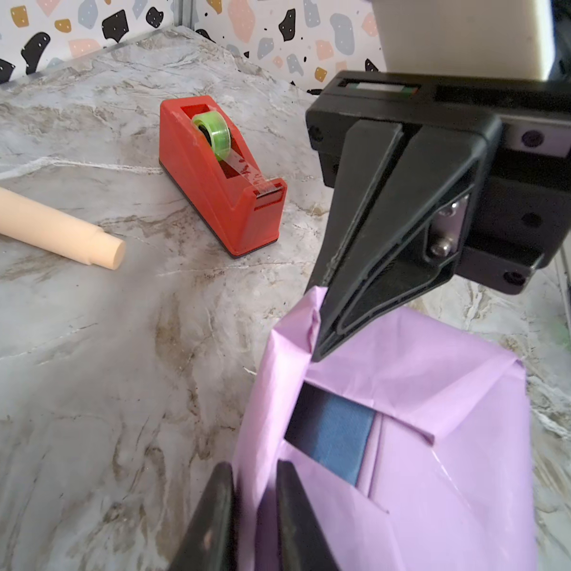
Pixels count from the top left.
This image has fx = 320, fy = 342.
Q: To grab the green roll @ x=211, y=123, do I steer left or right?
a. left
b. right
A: a. left
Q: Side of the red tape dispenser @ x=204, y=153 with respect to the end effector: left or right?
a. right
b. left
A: b. left
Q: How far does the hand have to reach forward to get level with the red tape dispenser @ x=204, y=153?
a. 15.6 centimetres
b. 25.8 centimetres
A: b. 25.8 centimetres
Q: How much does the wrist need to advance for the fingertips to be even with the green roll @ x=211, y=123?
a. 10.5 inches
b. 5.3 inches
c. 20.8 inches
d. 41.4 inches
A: a. 10.5 inches
